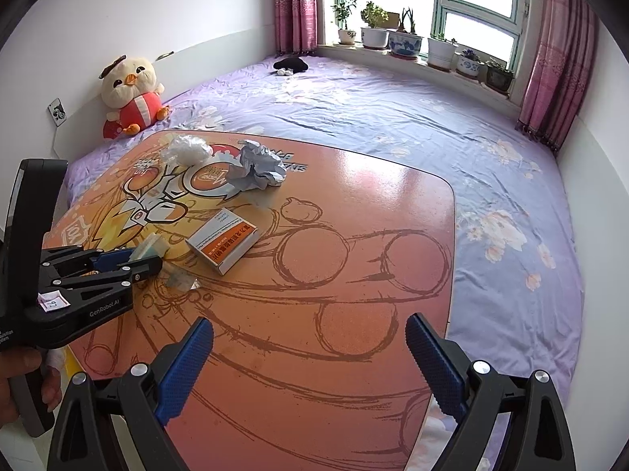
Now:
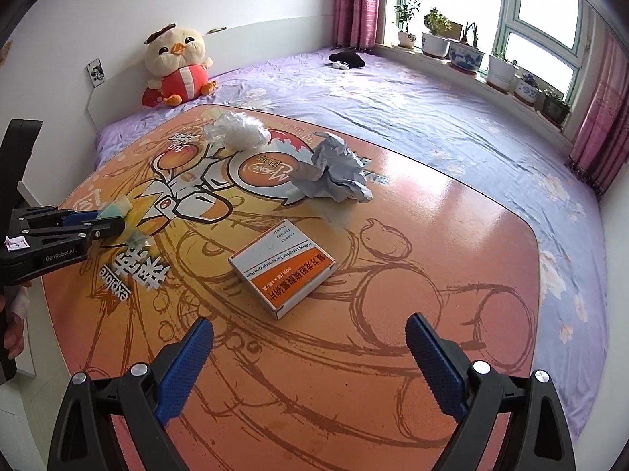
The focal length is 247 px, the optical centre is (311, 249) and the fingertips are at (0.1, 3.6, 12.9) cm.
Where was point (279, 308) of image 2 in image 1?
[220, 265]
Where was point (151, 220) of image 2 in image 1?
[129, 229]
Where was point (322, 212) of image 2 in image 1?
[252, 199]
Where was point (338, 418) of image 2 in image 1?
[271, 339]
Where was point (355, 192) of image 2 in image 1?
[270, 179]
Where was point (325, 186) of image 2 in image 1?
[253, 180]
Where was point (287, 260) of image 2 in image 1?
[224, 233]
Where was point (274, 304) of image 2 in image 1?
[218, 264]
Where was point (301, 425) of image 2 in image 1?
[244, 347]
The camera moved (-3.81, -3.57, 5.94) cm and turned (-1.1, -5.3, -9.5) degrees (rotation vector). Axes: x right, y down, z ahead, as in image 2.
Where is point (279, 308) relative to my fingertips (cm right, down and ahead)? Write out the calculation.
In image 1: (220, 265)
Lens distortion: small
Without the rotation = (220, 265) rotated by (1.1, 5.3, 9.5) degrees = (244, 247)
Shift in y = 247 − 308 = -61 px
Pixels from centre = 247 − 249 = -2 px
Depth = (focal length × move down − pixels from centre × move ahead) / shift = (247 × (-3.57) − (-2) × 5.94) / (-61) = (-881.79 − (-11.88)) / (-61) = -869.91 / (-61) = 14.3 cm
Right of the camera = (x − centre x) × depth / focal length = (279 − 311) × 14.3 / 247 = -1.9 cm
Down from the camera = (y − centre y) × depth / focal length = (308 − 249) × 14.3 / 247 = 3.4 cm
From the fingertips = (right, down, depth) − fingertips = (-1.9, 3.4, 14.3) − (0.1, 3.6, 12.9) = (-2.0, -0.2, 1.4) cm
If I closed now, would that point be between the fingertips? maybe
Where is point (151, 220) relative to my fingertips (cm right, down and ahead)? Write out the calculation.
In image 1: (129, 229)
Lens distortion: too large to triangulate
Estimated depth ≈ 19.8 cm
Right of the camera ≈ -15.2 cm
Down from the camera ≈ -2.8 cm
From the fingertips = (right, down, depth) − fingertips = (-15.2, -2.8, 19.8) − (0.1, 3.6, 12.9) = (-15.3, -6.4, 6.9) cm
If I closed now, would that point be between the fingertips? no
